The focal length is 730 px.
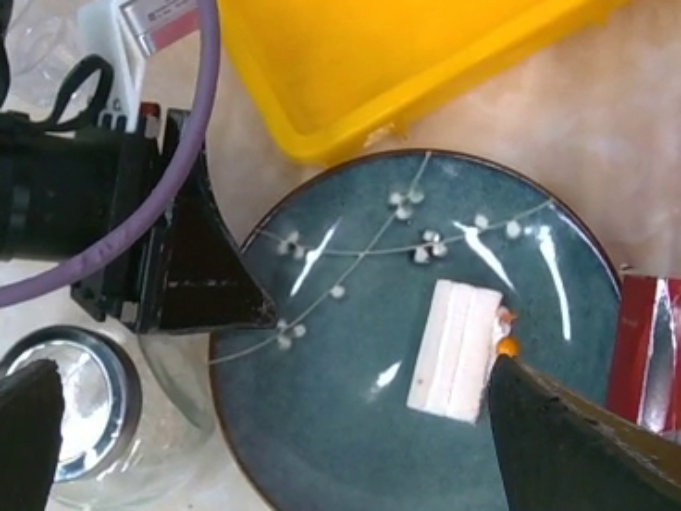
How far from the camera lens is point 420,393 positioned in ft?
1.157

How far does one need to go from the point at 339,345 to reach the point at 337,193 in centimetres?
8.3

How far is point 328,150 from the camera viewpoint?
0.371 meters

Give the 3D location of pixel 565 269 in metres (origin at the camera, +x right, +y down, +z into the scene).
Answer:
(0.113, 0.007, 0.374)

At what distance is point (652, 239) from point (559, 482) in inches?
12.16

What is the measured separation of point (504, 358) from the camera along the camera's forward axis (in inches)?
5.78

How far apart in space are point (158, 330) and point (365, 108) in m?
0.152

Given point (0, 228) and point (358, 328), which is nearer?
point (0, 228)

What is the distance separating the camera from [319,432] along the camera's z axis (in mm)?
379

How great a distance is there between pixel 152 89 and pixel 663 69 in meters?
0.301

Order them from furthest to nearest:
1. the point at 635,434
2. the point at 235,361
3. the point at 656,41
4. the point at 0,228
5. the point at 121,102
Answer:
the point at 656,41 → the point at 235,361 → the point at 121,102 → the point at 0,228 → the point at 635,434

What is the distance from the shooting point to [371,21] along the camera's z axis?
1.456 ft

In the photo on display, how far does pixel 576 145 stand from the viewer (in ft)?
1.341

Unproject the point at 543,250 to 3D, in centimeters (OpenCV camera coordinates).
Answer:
(10.4, -0.2, 38.0)

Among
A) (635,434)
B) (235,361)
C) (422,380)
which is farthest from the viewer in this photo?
(235,361)

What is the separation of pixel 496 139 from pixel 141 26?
210 mm

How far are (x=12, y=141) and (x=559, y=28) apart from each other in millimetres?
284

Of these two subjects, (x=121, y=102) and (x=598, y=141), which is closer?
(x=121, y=102)

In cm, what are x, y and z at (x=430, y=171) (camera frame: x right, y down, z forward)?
(4.7, -4.5, 39.3)

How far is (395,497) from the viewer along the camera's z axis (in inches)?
14.29

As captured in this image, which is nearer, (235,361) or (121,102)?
(121,102)

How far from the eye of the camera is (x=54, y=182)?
259 mm

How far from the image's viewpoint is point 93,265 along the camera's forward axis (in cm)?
24.2
